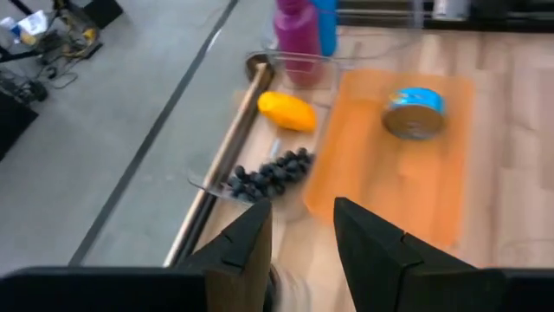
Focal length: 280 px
(1) To put the can at (414, 113) dead centre, is aiming the camera a bit more to the left the correct fix?
Solution: no
(2) Suppose the image is mirrored so that its left and right trade places. Is the can at (414, 113) then on the right or left side?
Solution: left
